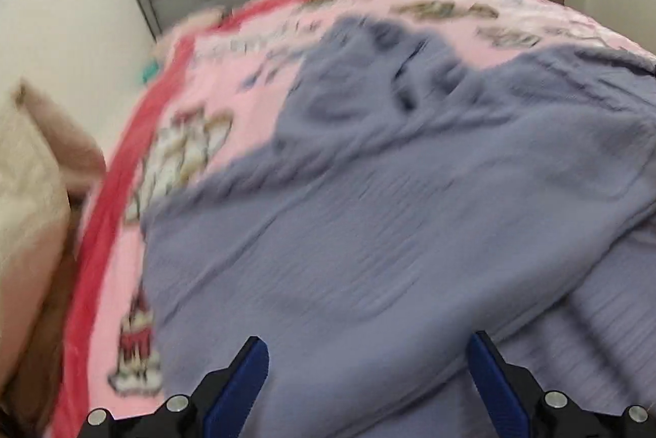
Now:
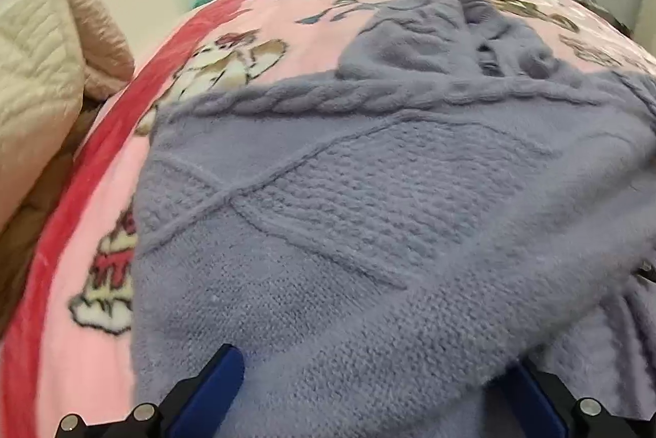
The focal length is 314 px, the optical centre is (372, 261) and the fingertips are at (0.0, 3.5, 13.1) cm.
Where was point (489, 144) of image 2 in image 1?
[403, 184]
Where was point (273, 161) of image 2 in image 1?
[239, 236]
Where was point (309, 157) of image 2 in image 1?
[265, 227]
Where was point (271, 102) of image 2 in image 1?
[227, 188]
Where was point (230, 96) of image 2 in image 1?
[196, 188]
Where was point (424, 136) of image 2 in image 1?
[350, 189]
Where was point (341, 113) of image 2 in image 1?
[282, 183]
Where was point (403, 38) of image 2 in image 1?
[322, 94]
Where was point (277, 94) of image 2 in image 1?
[230, 180]
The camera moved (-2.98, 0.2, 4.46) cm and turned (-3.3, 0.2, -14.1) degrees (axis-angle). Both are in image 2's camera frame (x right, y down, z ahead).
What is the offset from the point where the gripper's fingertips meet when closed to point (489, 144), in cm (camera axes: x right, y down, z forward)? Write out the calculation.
In image 1: (403, 184)
Lens distortion: too large to triangulate
Depth by eye ≈ 13.7 cm
Right of the camera ≈ 5.7 cm
Down from the camera ≈ -5.7 cm
Offset = (right, down, depth) - fingertips = (5.7, -5.7, 13.7) - (0.0, 3.5, 13.1) = (5.7, -9.2, 0.6) cm
Between the fingers? no
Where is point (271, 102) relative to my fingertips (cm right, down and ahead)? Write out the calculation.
In image 1: (227, 188)
Lens distortion: too large to triangulate
Depth by eye ≈ 15.0 cm
Right of the camera ≈ -5.6 cm
Down from the camera ≈ -8.8 cm
Offset = (right, down, depth) - fingertips = (-5.6, -8.8, 15.0) - (0.0, 3.5, 13.1) = (-5.6, -12.3, 1.9) cm
Between the fingers? no
